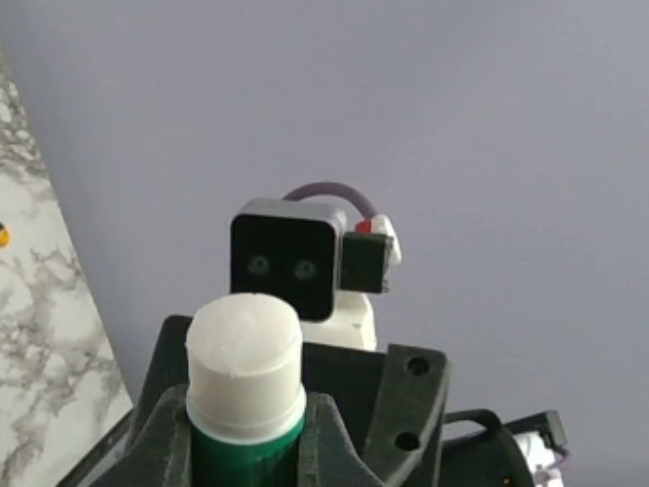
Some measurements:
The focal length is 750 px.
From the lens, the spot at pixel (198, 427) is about 11.5 cm away.
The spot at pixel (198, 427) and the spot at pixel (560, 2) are 72.8 cm apart.
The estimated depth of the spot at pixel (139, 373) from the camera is 85.5 cm.
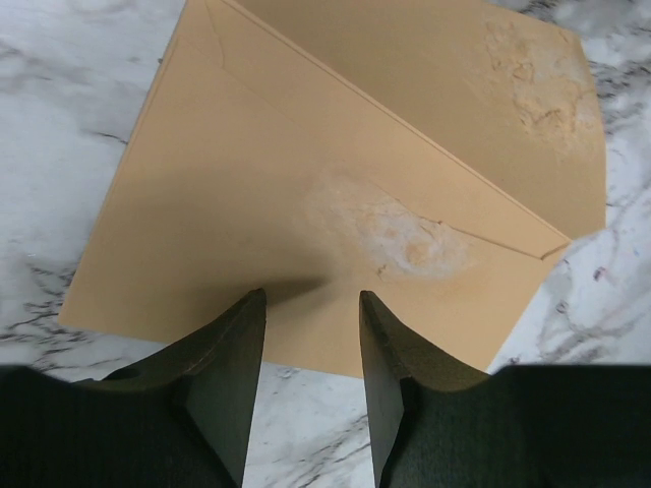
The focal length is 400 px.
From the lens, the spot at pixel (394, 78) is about 13.9 cm away.
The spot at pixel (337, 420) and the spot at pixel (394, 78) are 16.0 cm apart.
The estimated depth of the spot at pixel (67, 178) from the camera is 11.1 cm.
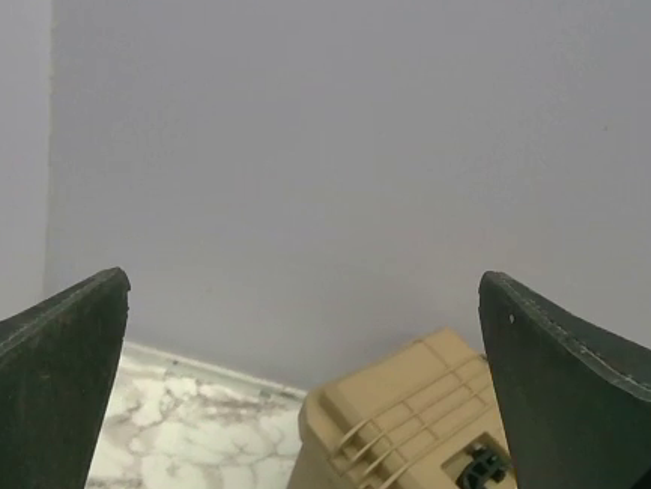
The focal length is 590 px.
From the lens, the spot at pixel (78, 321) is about 12.1 cm away.
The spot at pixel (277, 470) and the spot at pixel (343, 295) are 23.3 cm apart.
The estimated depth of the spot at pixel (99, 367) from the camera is 13.3 cm.
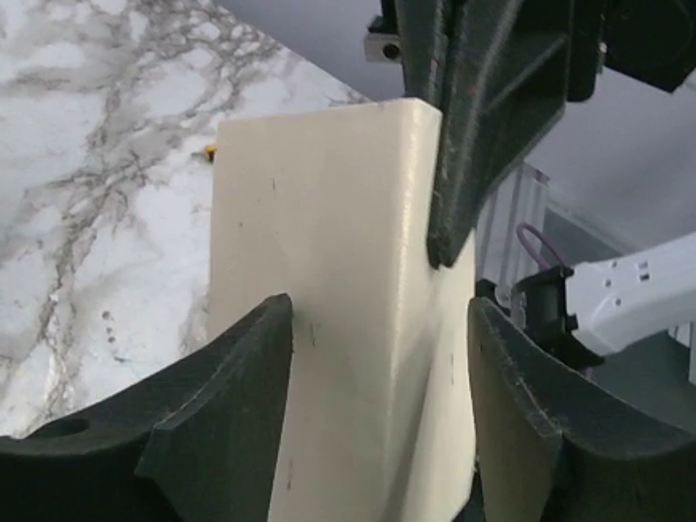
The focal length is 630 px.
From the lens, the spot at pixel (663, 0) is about 22.3 cm away.
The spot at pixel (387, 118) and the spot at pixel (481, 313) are 4.7 cm apart.
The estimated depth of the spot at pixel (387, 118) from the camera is 13.8 cm.
